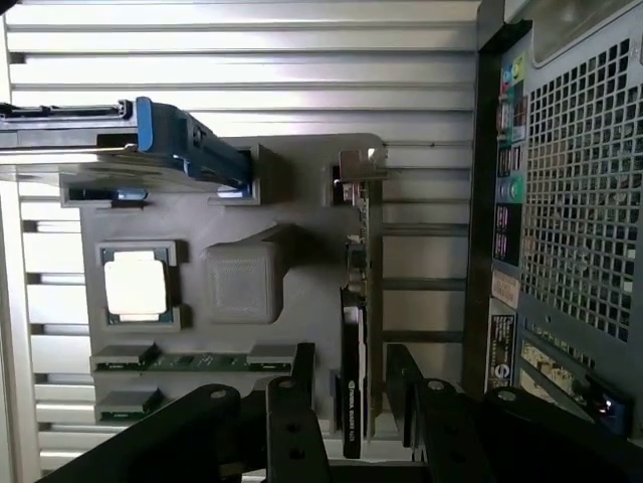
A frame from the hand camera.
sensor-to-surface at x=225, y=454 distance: 0.096m
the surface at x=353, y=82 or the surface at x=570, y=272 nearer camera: the surface at x=570, y=272
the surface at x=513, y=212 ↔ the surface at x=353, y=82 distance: 0.138m
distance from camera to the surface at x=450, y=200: 0.280m
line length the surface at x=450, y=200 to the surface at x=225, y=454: 0.233m
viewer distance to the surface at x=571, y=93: 0.177m
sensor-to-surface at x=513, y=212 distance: 0.236m
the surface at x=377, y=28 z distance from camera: 0.270m
